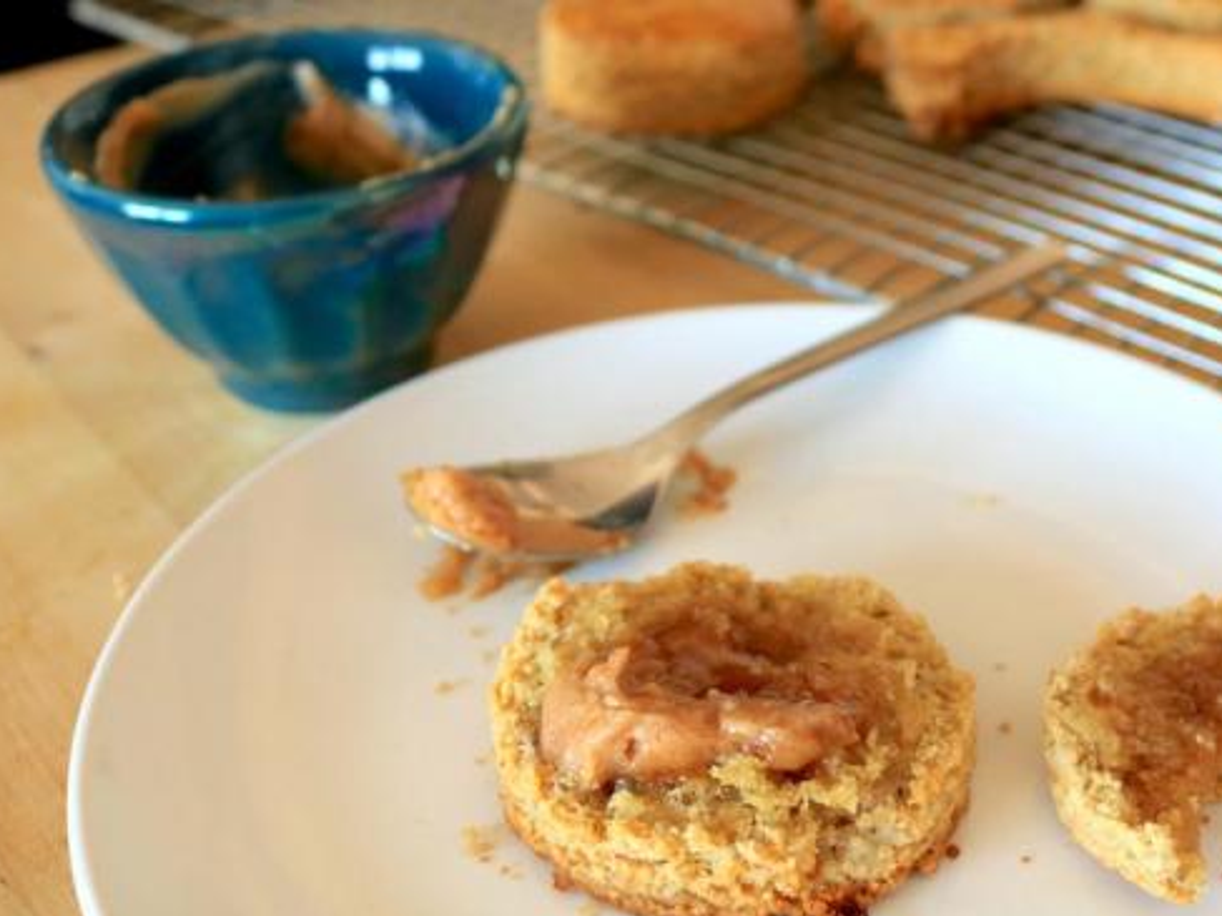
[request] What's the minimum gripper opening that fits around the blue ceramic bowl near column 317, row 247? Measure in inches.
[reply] 3.1 in
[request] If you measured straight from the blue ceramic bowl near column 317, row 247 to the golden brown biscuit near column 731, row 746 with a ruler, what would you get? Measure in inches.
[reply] 5.4 in
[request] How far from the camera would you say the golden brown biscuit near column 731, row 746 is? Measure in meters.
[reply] 0.312 m
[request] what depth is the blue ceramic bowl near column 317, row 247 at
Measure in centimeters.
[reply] 38.5 cm
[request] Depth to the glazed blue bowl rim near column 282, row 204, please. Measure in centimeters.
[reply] 37.8 cm
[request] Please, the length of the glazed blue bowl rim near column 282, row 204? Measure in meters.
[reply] 0.088 m
